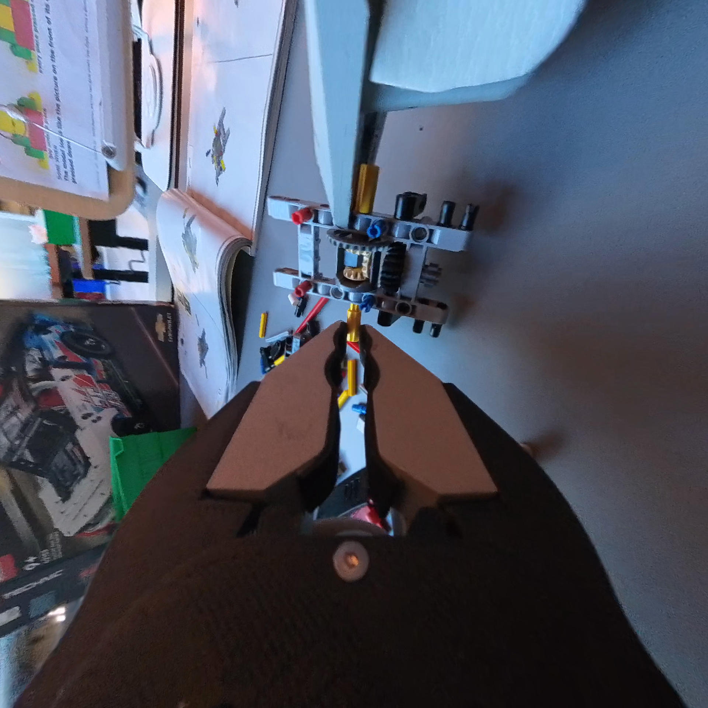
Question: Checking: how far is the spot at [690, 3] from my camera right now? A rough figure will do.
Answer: 8 cm

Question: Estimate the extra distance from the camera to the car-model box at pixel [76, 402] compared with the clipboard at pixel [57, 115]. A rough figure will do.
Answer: 10 cm

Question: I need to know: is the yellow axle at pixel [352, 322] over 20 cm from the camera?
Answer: no

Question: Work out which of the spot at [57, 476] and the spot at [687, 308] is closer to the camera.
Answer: the spot at [687, 308]

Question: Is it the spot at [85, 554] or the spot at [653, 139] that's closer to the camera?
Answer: the spot at [653, 139]

